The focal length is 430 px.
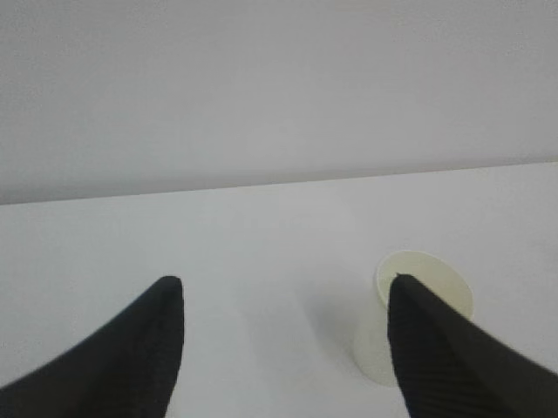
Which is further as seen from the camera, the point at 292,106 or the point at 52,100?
the point at 292,106

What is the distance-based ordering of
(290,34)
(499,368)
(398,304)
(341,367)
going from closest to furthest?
(499,368), (398,304), (341,367), (290,34)

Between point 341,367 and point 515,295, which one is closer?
point 341,367

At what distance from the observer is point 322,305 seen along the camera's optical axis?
14.87 inches

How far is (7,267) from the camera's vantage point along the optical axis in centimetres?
34.3

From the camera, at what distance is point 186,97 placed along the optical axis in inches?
16.81

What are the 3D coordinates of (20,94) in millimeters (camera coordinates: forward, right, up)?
(377, -225, 87)

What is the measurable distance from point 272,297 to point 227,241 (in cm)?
7.5

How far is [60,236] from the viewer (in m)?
0.379

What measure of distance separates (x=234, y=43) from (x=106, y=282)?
9.54 inches

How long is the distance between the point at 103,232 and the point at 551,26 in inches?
21.91

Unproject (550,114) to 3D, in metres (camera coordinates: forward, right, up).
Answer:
(0.633, 0.397, 0.118)

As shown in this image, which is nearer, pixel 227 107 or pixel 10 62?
pixel 10 62

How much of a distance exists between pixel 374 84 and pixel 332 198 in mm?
140

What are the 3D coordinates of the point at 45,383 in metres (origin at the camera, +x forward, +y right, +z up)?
(0.068, -0.037, -0.030)

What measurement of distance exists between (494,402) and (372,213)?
435 mm

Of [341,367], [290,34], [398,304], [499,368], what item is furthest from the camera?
[290,34]

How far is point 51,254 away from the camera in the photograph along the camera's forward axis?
361 millimetres

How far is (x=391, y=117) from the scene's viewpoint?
0.536m

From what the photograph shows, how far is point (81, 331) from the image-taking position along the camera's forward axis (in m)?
0.314

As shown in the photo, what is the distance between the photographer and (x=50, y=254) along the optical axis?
361 mm

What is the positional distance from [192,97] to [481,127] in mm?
409

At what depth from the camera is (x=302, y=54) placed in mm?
437
